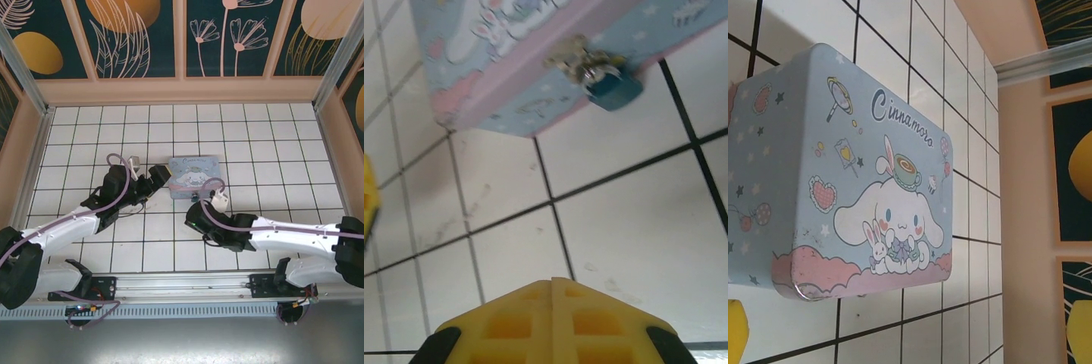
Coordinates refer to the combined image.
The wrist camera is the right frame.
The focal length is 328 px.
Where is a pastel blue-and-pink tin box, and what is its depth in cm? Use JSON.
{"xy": [838, 169], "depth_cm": 16.9}
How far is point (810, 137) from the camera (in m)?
0.15
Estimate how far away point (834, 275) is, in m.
0.16
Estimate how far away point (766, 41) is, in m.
0.23
